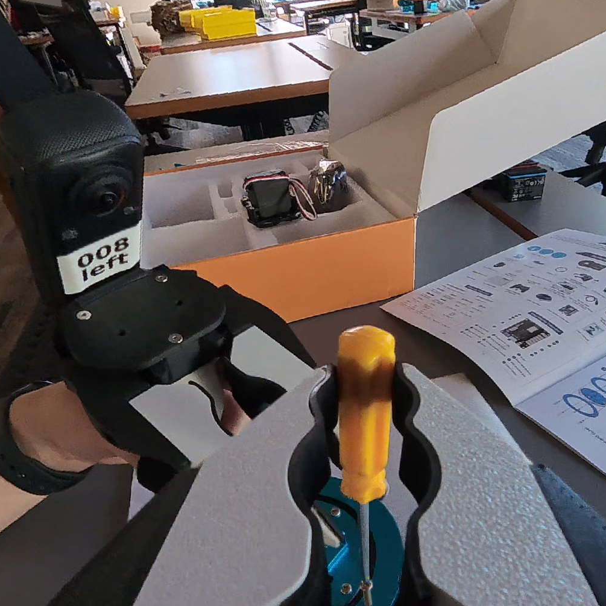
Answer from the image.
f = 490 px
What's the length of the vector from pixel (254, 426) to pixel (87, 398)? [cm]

12.8

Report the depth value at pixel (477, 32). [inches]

30.6

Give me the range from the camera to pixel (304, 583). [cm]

6.5

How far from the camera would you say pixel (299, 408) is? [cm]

11.1

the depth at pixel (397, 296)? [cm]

54.7

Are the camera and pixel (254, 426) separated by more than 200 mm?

no

